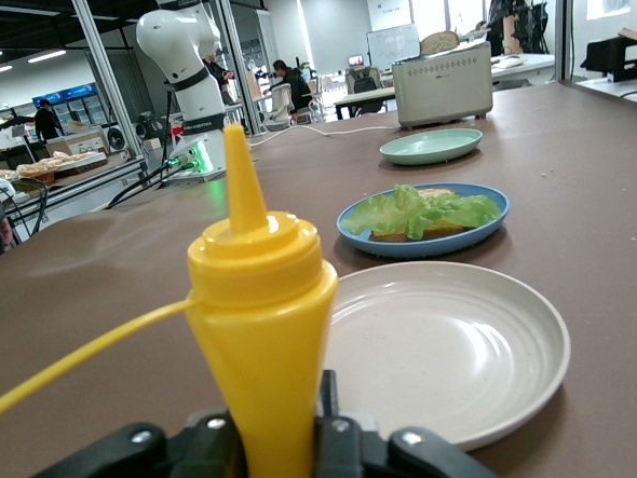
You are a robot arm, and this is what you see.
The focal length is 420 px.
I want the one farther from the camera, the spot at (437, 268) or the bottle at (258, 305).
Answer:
The spot at (437, 268)
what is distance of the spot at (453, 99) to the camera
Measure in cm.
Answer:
109.5 cm
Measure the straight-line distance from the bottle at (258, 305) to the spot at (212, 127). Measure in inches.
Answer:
41.3 in
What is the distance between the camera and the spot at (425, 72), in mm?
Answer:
1081 mm
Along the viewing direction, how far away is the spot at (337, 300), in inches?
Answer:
14.2 in
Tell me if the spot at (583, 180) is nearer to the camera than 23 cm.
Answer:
No
